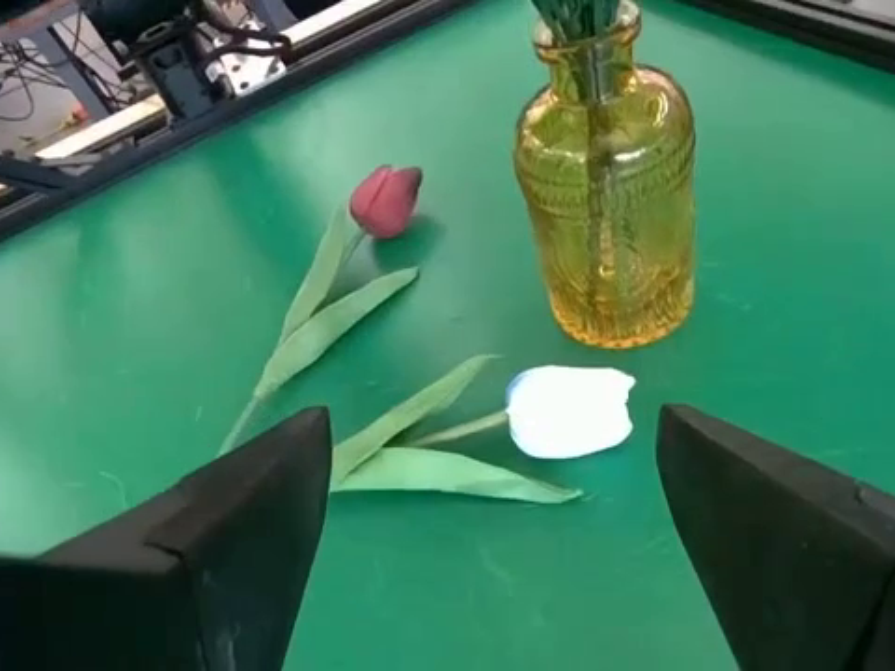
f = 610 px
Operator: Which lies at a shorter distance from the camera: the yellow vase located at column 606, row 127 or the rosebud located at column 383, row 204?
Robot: yellow vase
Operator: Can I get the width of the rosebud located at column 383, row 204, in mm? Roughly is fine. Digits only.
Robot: 36
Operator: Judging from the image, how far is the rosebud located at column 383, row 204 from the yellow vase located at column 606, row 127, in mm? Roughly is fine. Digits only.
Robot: 164
